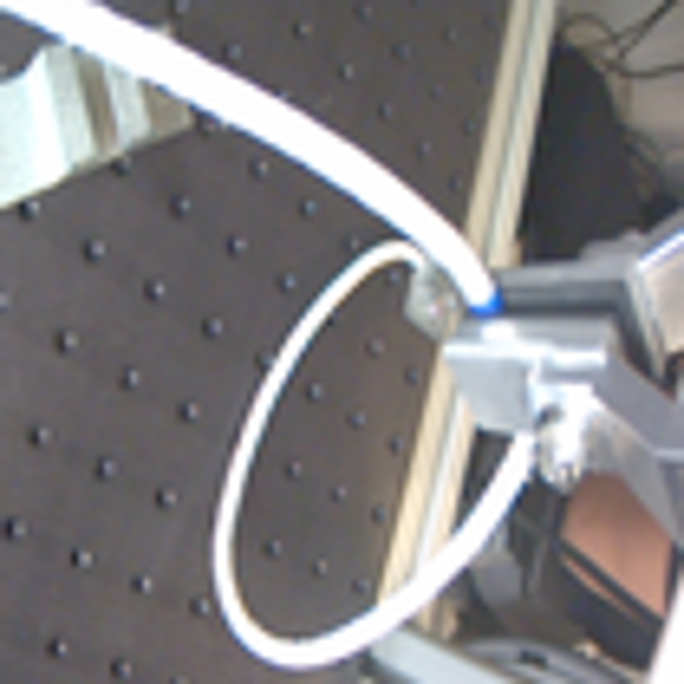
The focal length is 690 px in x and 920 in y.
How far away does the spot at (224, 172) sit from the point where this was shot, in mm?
About 253 millimetres.
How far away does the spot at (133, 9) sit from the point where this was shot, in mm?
About 228 millimetres.
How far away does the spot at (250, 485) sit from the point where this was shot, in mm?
About 265 millimetres.
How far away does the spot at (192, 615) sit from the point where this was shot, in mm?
About 249 millimetres.
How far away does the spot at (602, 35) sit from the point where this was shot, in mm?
About 1525 millimetres.
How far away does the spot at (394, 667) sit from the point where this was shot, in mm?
About 302 millimetres.
